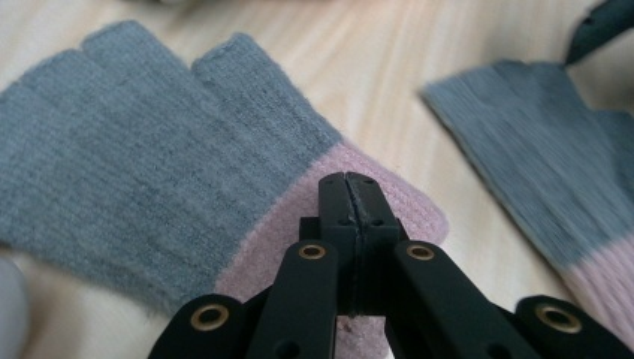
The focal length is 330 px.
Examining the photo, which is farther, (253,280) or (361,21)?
(361,21)

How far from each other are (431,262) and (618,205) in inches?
6.02

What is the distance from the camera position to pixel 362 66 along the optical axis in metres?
0.16

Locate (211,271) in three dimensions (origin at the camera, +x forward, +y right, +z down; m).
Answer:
(0.090, -0.029, 0.026)

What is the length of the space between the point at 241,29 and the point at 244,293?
0.13 metres

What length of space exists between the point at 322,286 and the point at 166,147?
0.07m

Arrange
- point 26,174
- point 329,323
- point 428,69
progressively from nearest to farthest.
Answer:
point 329,323 → point 26,174 → point 428,69

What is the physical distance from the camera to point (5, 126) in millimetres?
94

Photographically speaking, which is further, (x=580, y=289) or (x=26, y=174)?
(x=580, y=289)

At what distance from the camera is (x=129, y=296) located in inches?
4.03

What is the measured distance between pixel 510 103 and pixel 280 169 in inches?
5.44

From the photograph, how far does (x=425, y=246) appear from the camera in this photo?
0.242 ft

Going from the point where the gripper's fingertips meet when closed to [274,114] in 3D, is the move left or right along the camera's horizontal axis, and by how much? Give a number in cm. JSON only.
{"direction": "left", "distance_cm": 2.6}

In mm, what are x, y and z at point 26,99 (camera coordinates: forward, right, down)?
(98, -89, -25)

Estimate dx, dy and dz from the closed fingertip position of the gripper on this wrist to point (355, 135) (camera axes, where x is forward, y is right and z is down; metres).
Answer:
(0.032, 0.007, -0.027)

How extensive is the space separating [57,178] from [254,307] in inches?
2.82

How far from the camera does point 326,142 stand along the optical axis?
126mm

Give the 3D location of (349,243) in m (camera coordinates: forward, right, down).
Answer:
(0.078, 0.008, 0.015)

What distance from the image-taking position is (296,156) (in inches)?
4.65

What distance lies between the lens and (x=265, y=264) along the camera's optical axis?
3.73 inches

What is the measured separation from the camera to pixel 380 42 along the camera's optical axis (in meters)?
0.17

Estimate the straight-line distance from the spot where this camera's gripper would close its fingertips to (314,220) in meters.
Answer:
0.03

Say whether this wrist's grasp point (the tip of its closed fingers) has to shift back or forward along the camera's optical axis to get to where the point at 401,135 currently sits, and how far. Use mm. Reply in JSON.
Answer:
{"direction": "forward", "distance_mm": 38}

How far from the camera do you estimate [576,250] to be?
141 mm

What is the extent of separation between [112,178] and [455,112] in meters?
0.15

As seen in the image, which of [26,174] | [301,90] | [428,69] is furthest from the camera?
[428,69]

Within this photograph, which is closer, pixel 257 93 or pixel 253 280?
pixel 253 280
